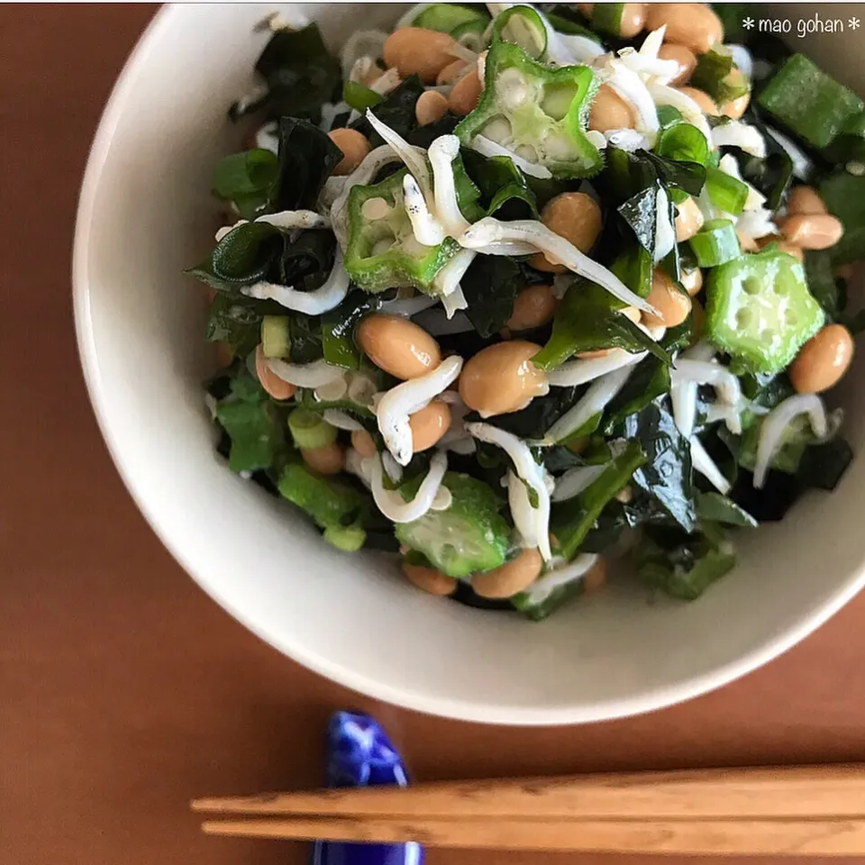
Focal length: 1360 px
I want to know how far the scallion slice at column 715, row 243 is from the camera. Answer in a sentence. -> The z-distance from the camera to the scallion slice at column 715, row 243 is 0.178 meters.
Camera-to-spot at pixel column 669, row 3 range? Answer in a sentence. -> From the viewpoint of this photo, the spot at pixel column 669, row 3 is 0.188 meters away.
In this picture, how far from the camera is the spot at pixel column 697, row 576? Answer in a sentence. -> The image puts the spot at pixel column 697, row 576 at a depth of 0.197 meters.
I'd like to know the distance between the green vegetable piece at column 535, row 112 and the scallion slice at column 715, row 243. Answer in a sentence. -> The green vegetable piece at column 535, row 112 and the scallion slice at column 715, row 243 are 0.030 meters apart.
Given 0.07 meters, is the green vegetable piece at column 535, row 112 nearer the camera than that? -> no
If you measured straight from the spot at pixel column 629, row 400 to the spot at pixel column 680, row 380 with a ruler, what would you get? Answer in a sentence. -> The distance separating the spot at pixel column 629, row 400 and the spot at pixel column 680, row 380 is roughly 0.009 meters.
